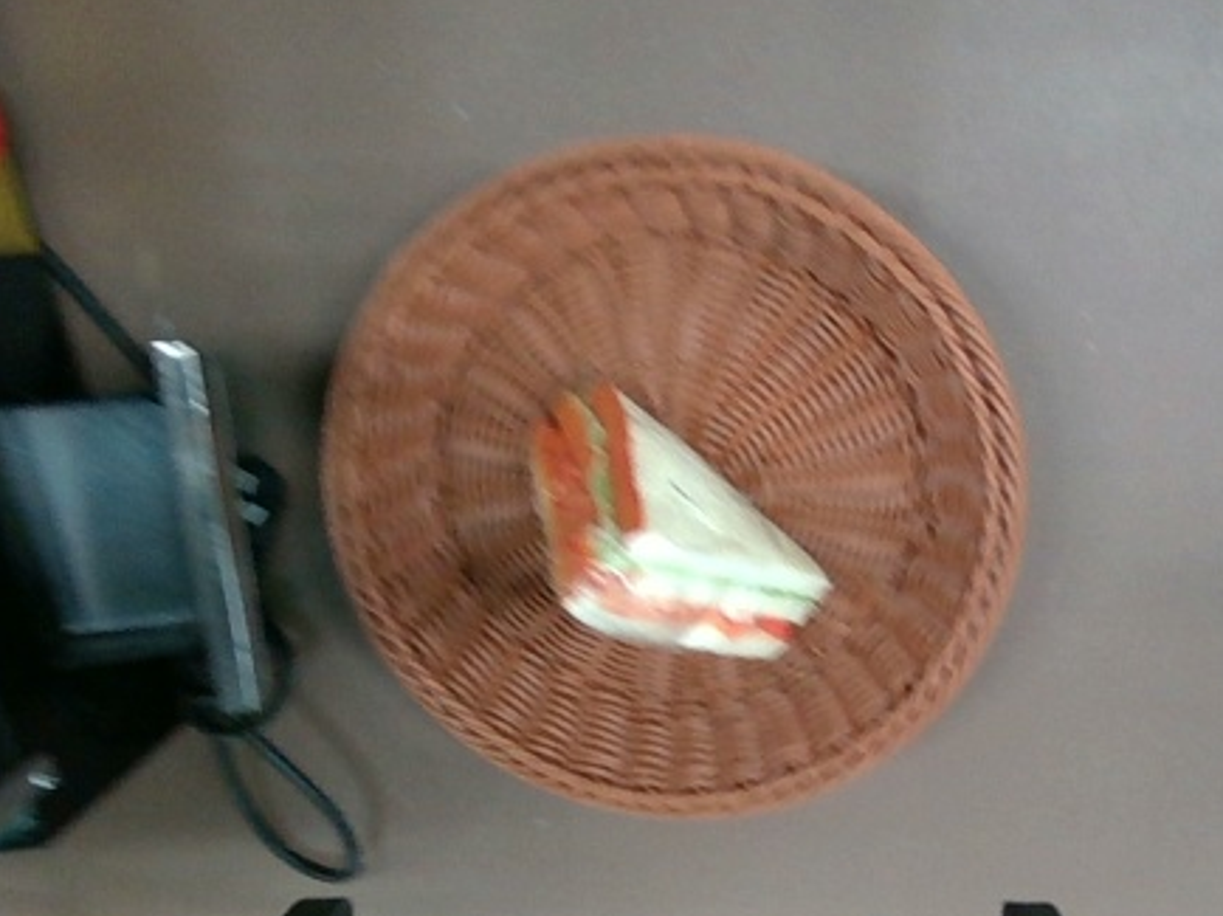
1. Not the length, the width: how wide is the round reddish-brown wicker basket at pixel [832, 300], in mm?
about 295 mm
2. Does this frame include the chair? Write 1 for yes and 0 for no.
0
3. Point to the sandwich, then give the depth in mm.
[663, 531], 399 mm
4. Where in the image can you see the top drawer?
no top drawer in view
